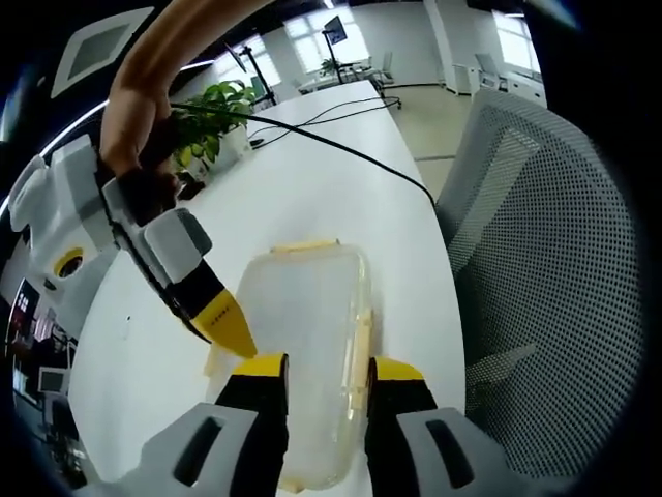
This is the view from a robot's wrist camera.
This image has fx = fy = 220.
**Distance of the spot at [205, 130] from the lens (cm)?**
51.2 centimeters

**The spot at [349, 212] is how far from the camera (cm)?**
30.3 centimeters

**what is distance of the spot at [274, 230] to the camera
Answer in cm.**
33.1 centimeters

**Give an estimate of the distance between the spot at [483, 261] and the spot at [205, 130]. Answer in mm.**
738 millimeters

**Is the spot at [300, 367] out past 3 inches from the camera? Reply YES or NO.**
YES

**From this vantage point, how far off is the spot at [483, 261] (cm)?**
19.4 centimeters

